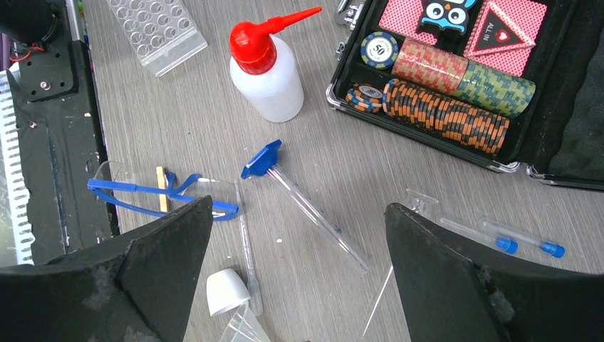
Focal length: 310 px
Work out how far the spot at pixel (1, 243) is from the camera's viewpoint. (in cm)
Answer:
38.3
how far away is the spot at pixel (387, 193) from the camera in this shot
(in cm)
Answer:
34.6
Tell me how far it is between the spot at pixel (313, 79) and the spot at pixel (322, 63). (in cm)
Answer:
2.3
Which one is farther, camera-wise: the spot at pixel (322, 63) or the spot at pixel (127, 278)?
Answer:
spot at pixel (322, 63)
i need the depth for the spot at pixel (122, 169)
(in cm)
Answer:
37.9
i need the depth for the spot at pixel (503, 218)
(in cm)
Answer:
33.1
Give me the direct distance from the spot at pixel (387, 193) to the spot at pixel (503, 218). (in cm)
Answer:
12.6
